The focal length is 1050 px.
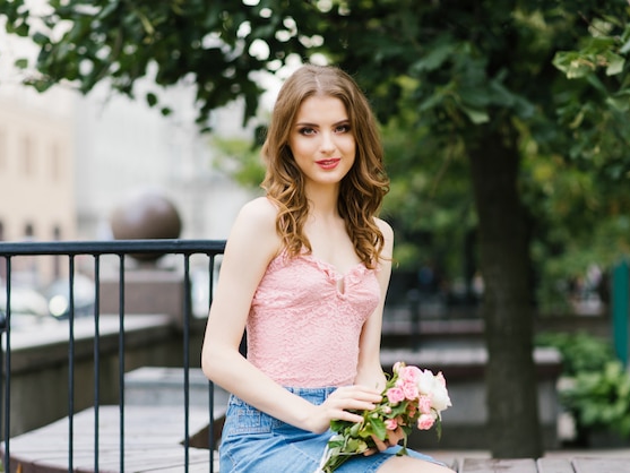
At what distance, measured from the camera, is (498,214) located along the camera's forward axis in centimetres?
735

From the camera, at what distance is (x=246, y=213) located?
2.90m

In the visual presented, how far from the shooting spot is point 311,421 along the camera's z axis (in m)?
2.76

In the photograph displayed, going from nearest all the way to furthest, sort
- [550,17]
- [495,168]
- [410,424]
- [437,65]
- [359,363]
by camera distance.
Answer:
[410,424]
[359,363]
[437,65]
[550,17]
[495,168]

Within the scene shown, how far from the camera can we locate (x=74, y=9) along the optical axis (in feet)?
18.9

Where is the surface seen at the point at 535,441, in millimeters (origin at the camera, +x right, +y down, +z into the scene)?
(1512, 1408, 7186)

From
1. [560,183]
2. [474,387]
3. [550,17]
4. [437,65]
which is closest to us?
[437,65]

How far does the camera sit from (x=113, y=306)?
1043 centimetres

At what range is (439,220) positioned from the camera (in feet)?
65.1

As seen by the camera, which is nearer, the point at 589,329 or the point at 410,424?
the point at 410,424

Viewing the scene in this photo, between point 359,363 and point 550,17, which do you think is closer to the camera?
point 359,363

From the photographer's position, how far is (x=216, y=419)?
5316mm

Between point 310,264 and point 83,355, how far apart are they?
5236mm

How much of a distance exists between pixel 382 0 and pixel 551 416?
4.36 m

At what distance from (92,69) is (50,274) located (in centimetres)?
4739

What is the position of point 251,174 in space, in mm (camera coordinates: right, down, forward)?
(-1115, -1085, 18436)

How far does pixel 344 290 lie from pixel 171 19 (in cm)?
335

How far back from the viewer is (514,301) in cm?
729

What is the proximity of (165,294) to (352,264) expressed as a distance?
7.46 metres

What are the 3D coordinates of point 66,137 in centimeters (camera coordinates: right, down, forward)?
(-1369, -545, 5763)

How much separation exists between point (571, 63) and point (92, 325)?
566cm

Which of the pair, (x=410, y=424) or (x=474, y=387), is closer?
(x=410, y=424)

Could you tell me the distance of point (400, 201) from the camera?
17.2m
